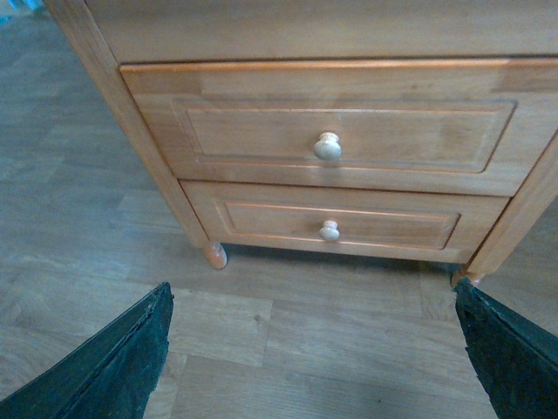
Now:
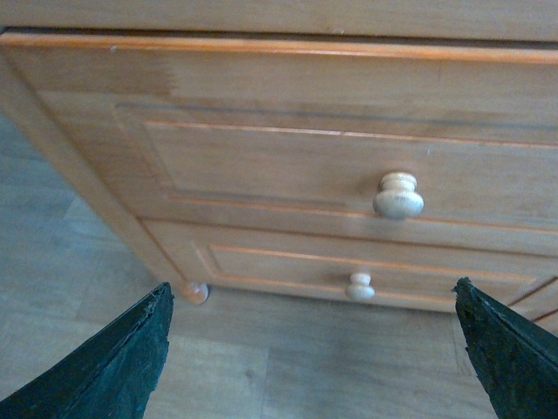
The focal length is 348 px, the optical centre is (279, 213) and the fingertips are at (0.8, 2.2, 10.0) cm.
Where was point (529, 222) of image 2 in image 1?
[416, 164]
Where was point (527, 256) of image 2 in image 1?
[430, 194]
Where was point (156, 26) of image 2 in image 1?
[194, 58]
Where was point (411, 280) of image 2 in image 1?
[366, 225]
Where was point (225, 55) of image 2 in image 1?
[227, 70]
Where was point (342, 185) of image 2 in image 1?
[298, 144]
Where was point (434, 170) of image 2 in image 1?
[346, 129]
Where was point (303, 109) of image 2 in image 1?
[269, 97]
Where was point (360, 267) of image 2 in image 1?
[327, 214]
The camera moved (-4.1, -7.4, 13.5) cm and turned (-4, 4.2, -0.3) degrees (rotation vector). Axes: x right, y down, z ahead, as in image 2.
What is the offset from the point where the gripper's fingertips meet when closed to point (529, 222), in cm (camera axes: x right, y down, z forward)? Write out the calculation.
In image 1: (416, 164)
Lens distortion: small
With the camera's turn undone = (416, 164) rotated by (4, -4.2, 0.3) degrees = (389, 141)
Shift in x = 389 - 529 = -140 px
Pixels from centre = 389 - 279 = 110 px
Depth = (focal length * move right - pixels from centre * move ahead) / shift = (348 * (-4.1) - 110 * 13.5) / (-140) = (-1426.8 - 1485) / (-140) = -2911.8 / (-140) = 20.8 cm
Right of the camera: about 15.1 cm
Down from the camera: about 0.5 cm
Offset = (right, down, depth) - fingertips = (15.1, 0.5, 20.8) - (0.8, 2.2, 10.0) = (14.3, -1.7, 10.8) cm
Would the fingertips close on that exact spot? no
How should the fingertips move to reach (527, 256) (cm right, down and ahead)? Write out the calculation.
In image 1: (430, 194)
Lens distortion: small
With the camera's turn undone = (430, 194) rotated by (4, -4.2, 0.3) degrees = (402, 171)
Shift in x = 402 - 527 = -125 px
Pixels from centre = 402 - 279 = 123 px
Depth = (focal length * move right - pixels from centre * move ahead) / shift = (348 * (-4.1) - 123 * 13.5) / (-125) = (-1426.8 - 1660.5) / (-125) = -3087.3 / (-125) = 24.7 cm
Right of the camera: about 17.8 cm
Down from the camera: about 3.0 cm
Offset = (right, down, depth) - fingertips = (17.8, 3.0, 24.7) - (0.8, 2.2, 10.0) = (17.0, 0.8, 14.7) cm
Would the fingertips close on that exact spot? no
